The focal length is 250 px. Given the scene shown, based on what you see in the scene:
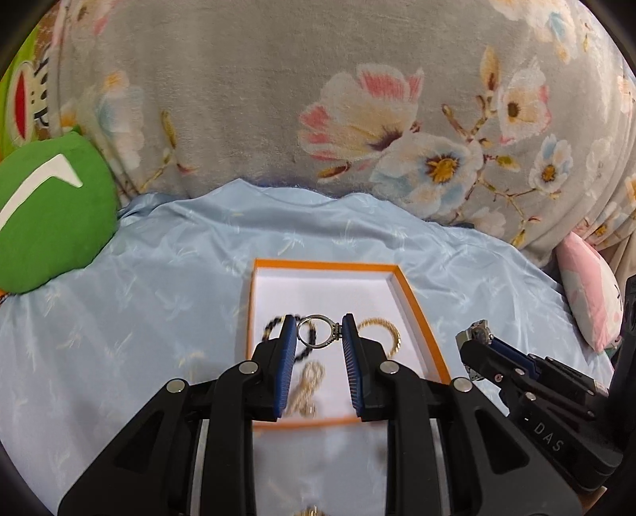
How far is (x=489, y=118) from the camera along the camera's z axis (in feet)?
0.953

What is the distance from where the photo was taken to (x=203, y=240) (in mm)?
335

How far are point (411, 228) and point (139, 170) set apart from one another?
0.506m

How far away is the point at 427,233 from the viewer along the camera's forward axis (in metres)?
0.389

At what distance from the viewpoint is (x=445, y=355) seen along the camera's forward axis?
0.269 meters

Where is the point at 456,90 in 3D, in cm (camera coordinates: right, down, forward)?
(21.6, -26.0, 26.8)

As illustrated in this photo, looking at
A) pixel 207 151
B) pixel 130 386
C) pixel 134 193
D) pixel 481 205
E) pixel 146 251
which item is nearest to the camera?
pixel 130 386

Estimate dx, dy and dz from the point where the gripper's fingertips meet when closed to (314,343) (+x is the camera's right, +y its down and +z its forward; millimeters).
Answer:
(-4, 61, 129)

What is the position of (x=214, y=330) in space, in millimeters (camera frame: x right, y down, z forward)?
(-116, 81, 247)

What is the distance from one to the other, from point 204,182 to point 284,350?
38.9 cm

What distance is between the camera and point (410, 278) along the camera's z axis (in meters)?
0.366

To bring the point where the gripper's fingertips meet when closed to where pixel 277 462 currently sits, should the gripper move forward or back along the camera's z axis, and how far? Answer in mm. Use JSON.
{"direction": "forward", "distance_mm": 21}

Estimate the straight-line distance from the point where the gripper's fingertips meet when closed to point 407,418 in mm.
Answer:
83

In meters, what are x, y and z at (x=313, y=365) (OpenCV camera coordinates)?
(-0.005, 0.113, 0.238)

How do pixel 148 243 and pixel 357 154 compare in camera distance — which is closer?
pixel 148 243

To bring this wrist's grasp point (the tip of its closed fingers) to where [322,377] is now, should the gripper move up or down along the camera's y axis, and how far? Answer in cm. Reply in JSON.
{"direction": "down", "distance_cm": 8.9}

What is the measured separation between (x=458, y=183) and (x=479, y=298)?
22.2cm

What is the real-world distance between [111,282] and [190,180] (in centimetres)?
22.3

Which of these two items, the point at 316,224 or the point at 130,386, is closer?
the point at 130,386

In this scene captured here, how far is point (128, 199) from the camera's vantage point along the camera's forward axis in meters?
0.375

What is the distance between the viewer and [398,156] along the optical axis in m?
0.375

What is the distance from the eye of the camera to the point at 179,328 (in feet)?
0.768

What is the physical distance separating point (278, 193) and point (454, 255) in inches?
13.00

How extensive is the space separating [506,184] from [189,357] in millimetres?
626

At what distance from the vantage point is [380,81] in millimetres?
274

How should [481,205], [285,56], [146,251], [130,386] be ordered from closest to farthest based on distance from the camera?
[130,386], [285,56], [146,251], [481,205]

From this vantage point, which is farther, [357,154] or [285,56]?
[357,154]
